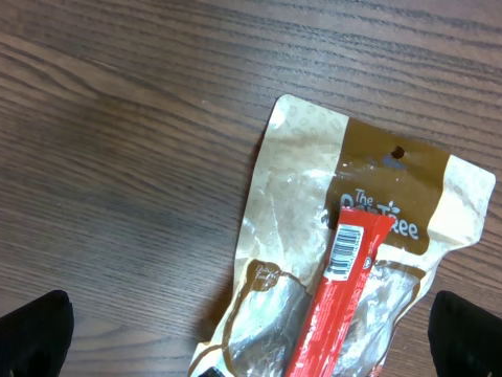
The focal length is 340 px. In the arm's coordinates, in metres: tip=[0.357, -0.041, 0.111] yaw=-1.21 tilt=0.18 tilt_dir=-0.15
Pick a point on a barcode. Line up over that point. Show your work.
Barcode: pixel (349, 249)
Going straight down, the gripper lands at: (227, 186)
Offset right in the image ≈ 0.066 m
Offset up in the image ≈ -0.026 m
Image right, in the arm's axes = (cos(yaw), sin(yaw)) = (cos(-1.21), sin(-1.21)) = (0.353, -0.936)
Image up, in the arm's axes = (-sin(yaw), cos(yaw)) = (0.936, 0.353)
Move = offset right · image right + offset up · image up = 0.066 · (0.353, -0.936) + (-0.026) · (0.936, 0.353) = (-0.001, -0.071) m
New position = tip + move = (0.357, -0.041) + (-0.001, -0.071) = (0.356, -0.112) m
Length of the move = √((-0.001)² + (-0.071)²) = 0.071 m
Lined up already (within 0.02 m)? 0.071 ≥ 0.02, so no
